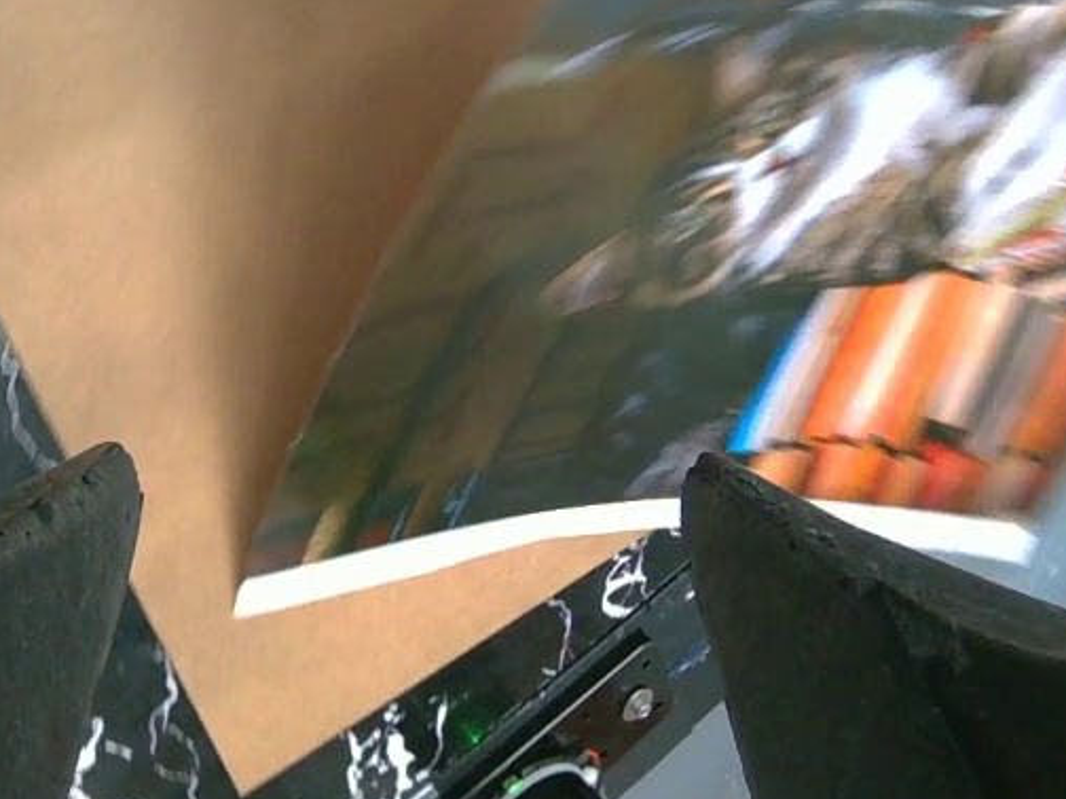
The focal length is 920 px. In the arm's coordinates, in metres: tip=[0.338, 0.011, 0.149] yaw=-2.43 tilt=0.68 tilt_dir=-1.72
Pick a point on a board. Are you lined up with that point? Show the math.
Board: pixel (176, 157)
Spot straight below the gripper: (161, 244)
Offset right in the image ≈ 0.007 m
Offset up in the image ≈ 0.023 m
Image right, in the arm's axes = (cos(yaw), sin(yaw)) = (cos(-2.43), sin(-2.43)) = (-0.757, -0.653)
Image up, in the arm's axes = (-sin(yaw), cos(yaw)) = (0.653, -0.757)
Move = offset right * image right + offset up * image up = 0.007 * (-0.757, -0.653) + 0.023 * (0.653, -0.757) = (0.010, -0.022) m
Goal = tip + move = (0.338, 0.011) + (0.010, -0.022) = (0.348, -0.011) m
Distance to move = sqrt(0.010^2 + (-0.022)^2) = 0.024 m
Lined up (within 0.02 m)? 0.024 >= 0.02, so no
